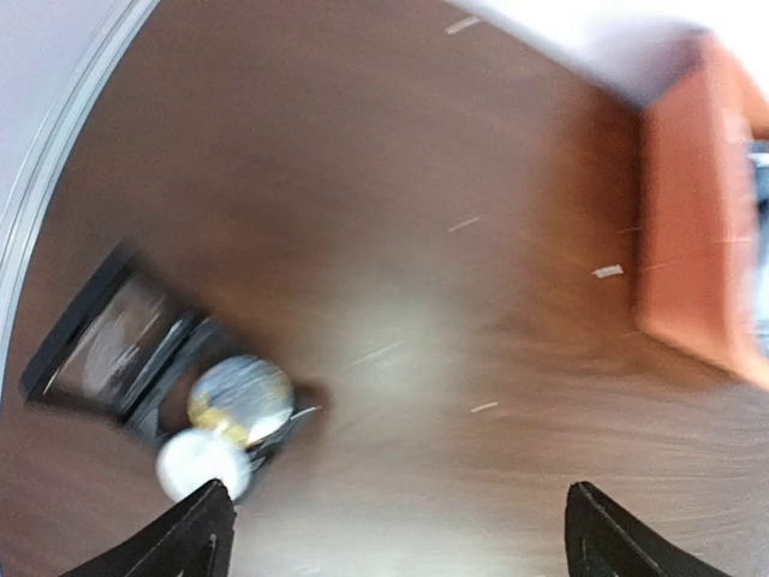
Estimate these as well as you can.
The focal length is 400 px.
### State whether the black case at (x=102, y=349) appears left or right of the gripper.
left

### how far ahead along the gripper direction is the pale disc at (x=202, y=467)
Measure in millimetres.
54 millimetres

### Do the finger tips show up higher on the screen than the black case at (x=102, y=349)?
no

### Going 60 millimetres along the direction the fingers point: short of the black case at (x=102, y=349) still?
yes

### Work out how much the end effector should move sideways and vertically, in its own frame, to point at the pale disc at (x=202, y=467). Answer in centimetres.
9.2 centimetres to the left and 5.2 centimetres down

